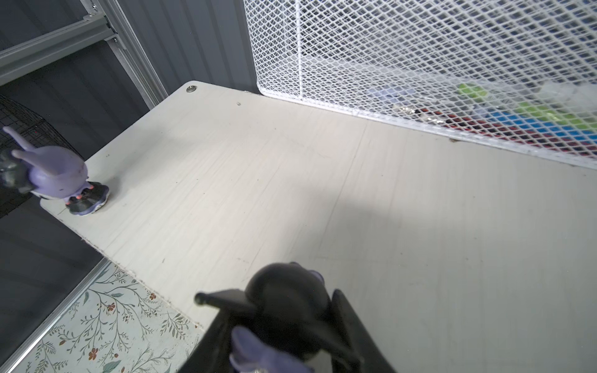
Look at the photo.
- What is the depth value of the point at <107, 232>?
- 0.158 metres
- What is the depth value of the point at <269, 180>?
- 0.171 metres
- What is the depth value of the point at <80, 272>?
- 0.540 metres
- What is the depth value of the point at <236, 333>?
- 0.069 metres
